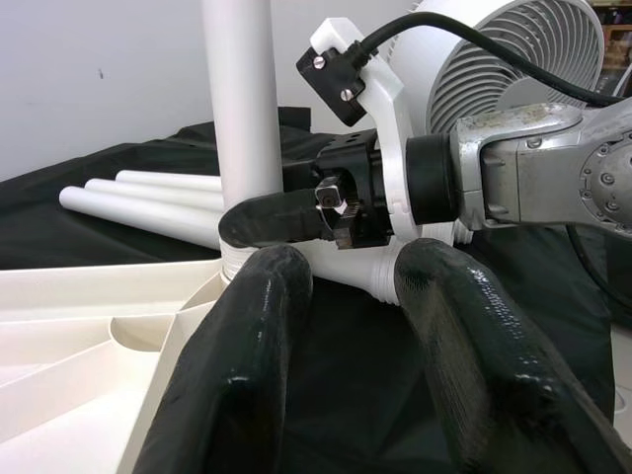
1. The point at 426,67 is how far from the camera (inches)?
Approximately 19.4 in
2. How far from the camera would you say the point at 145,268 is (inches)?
Approximately 10.9 in
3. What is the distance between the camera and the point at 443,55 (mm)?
Approximately 472 mm
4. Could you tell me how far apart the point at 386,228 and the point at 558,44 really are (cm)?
Approximately 44.1 cm
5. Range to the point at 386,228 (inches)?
Approximately 8.0 in
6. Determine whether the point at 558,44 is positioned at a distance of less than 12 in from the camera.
No
